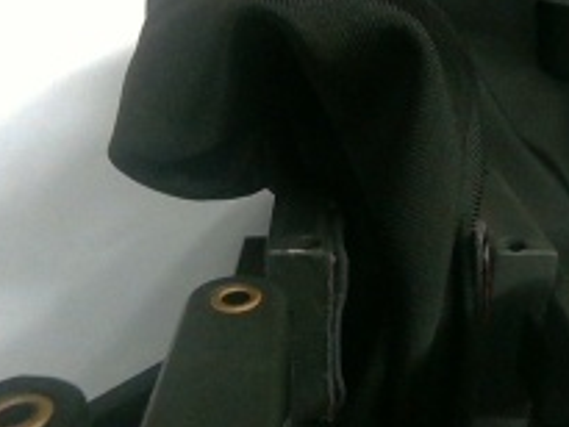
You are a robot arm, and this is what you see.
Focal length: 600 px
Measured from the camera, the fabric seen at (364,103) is 8.2 cm away.
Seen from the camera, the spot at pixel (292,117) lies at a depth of 9.5 cm.
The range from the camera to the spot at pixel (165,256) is 17.5 cm.
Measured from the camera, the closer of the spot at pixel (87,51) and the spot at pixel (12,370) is the spot at pixel (12,370).
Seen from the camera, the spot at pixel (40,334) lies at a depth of 15.5 cm.
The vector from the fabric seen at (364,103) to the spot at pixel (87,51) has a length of 15.3 cm.
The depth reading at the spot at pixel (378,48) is 7.9 cm.
